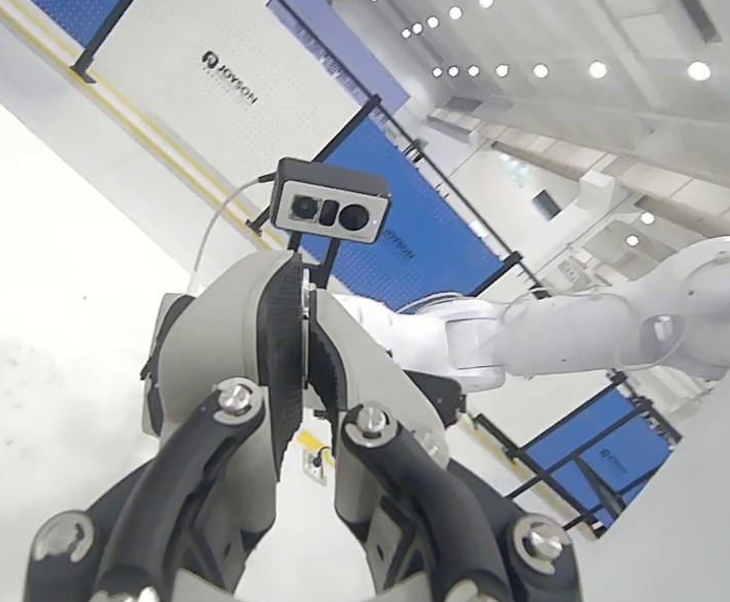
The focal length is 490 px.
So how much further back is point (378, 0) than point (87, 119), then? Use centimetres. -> 451
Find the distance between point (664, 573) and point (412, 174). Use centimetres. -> 316
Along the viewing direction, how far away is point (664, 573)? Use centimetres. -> 35
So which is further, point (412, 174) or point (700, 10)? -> point (700, 10)
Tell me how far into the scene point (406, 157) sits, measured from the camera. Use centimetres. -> 328
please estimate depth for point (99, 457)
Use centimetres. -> 37
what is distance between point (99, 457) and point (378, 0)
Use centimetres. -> 794
